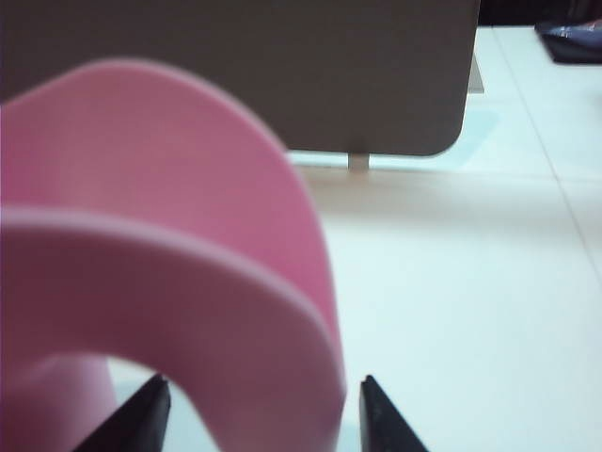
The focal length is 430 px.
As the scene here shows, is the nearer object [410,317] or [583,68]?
[410,317]

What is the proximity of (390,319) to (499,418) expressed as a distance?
0.09 metres

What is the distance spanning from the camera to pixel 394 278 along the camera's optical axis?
333 mm

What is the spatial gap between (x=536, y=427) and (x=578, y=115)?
1.558 feet

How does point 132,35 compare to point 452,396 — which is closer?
point 452,396

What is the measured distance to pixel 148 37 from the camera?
43.0 centimetres

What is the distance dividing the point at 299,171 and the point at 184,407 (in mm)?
280

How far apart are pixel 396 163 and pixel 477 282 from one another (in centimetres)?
20.1

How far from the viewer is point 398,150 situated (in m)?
0.45

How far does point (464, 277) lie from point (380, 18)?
0.23 m

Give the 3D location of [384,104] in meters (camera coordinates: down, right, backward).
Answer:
(-0.118, 0.076, -0.421)

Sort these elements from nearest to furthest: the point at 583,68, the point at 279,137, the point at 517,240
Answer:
1. the point at 517,240
2. the point at 279,137
3. the point at 583,68

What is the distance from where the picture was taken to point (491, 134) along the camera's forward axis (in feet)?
1.75

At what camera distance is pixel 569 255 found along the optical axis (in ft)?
1.12

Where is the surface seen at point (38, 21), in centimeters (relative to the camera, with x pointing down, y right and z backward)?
(-21.1, -27.9, -44.4)

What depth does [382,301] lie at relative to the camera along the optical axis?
0.31 metres

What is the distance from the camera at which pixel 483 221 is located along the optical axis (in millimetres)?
385

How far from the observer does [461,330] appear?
0.944ft

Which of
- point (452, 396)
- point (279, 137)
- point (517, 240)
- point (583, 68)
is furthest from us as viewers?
point (583, 68)

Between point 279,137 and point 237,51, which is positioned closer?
point 237,51

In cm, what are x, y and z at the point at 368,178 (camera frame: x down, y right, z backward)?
(-5.0, 6.7, -46.5)

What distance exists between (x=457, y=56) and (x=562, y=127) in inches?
9.54

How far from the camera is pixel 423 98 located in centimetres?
40.9
